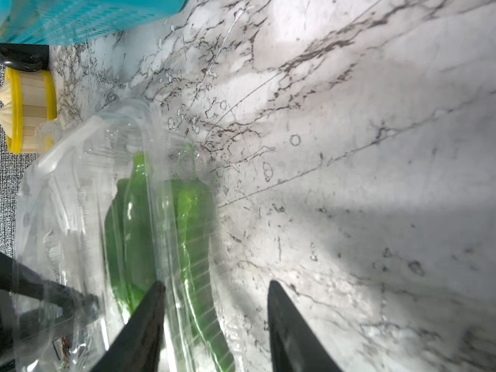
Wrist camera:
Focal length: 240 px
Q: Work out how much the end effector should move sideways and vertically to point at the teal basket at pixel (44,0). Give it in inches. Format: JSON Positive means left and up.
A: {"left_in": 3.9, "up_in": 4.1}
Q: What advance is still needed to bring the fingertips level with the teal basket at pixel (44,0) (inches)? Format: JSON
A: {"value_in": 3.9}
